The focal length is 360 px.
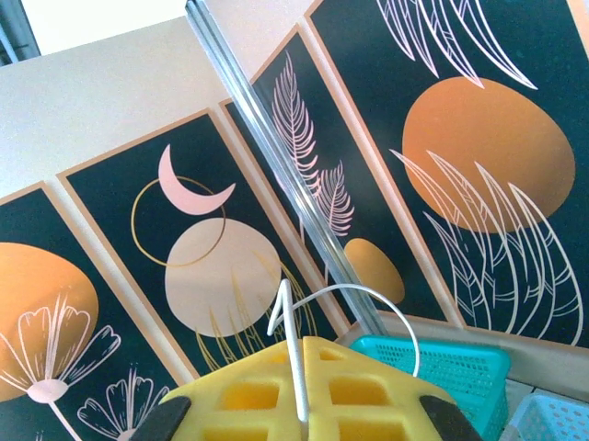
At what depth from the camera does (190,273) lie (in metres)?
0.75

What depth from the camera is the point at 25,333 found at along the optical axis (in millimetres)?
614

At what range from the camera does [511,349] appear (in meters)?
0.62

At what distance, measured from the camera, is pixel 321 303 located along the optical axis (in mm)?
881

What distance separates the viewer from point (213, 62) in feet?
2.63

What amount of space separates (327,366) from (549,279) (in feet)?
1.78

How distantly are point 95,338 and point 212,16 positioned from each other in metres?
0.70

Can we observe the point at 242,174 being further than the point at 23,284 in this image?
Yes

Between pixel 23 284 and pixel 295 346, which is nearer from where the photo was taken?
pixel 295 346

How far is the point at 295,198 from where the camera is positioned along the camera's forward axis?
856 mm

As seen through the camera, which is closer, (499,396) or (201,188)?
(499,396)

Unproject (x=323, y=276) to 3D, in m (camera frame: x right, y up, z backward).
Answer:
(0.071, -0.126, -0.889)

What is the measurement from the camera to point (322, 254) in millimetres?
883

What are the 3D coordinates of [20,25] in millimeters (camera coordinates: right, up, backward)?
(-2228, 1624, -2939)

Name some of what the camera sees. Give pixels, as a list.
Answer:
- thin white cable [294, 377]

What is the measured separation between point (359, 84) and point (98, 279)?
0.58 m

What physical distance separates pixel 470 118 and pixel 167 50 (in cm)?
62.1

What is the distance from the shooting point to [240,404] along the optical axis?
7.2 centimetres
